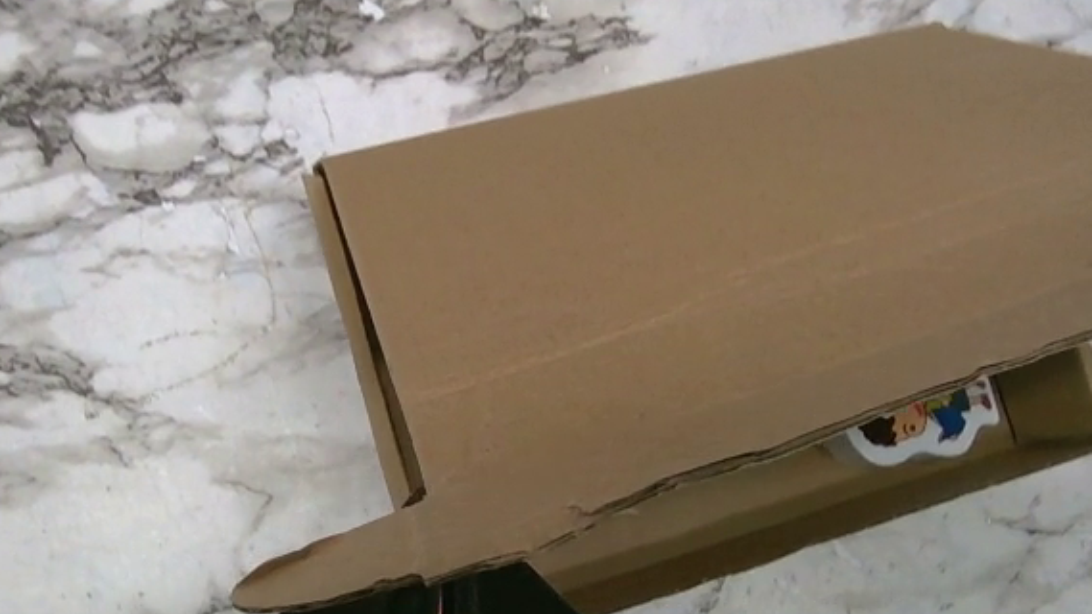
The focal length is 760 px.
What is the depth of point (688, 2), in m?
0.254
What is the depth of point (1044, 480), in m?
0.242
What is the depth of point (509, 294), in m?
0.156
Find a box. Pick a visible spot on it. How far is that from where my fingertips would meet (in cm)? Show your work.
Where the fingertips would meet: at (448, 504), depth ≈ 14.9 cm
Box: at (617, 304), depth ≈ 14.9 cm
Ahead = object depth − fingertip depth = 14.9 − 14.9 = 0.0 cm
Right of the fingertips ≈ 3.3 cm
Down from the fingertips ≈ -4.0 cm
Distance = √(ahead² + right² + down²) = √(0.0² + 3.3² + (-4.0)²) = 5.2 cm
